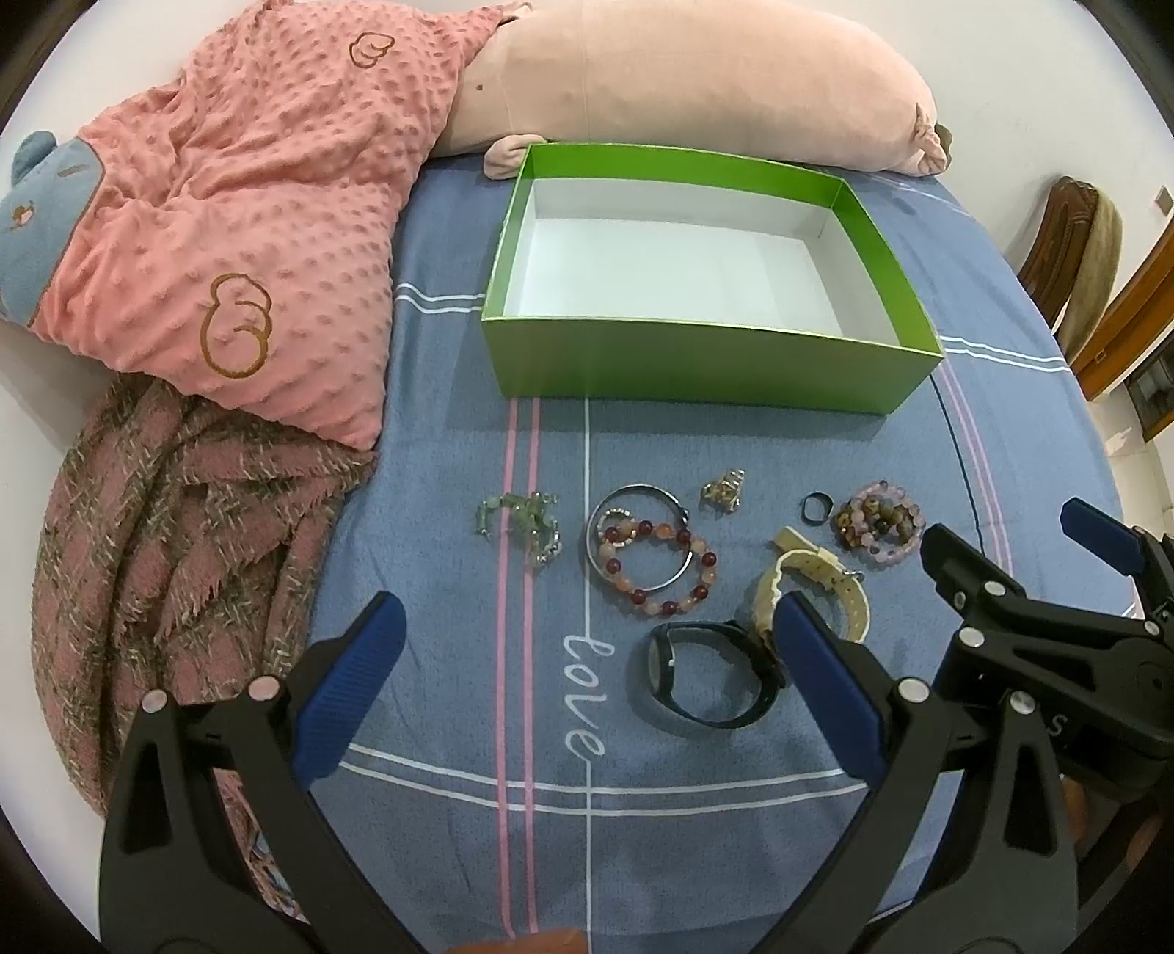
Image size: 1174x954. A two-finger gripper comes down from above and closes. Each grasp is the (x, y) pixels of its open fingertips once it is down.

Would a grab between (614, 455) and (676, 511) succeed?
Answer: No

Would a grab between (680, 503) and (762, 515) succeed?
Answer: No

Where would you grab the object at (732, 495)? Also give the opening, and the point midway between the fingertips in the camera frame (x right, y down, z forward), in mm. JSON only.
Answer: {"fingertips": [[693, 489], [752, 497]], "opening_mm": 35, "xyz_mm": [77, 14, 246]}

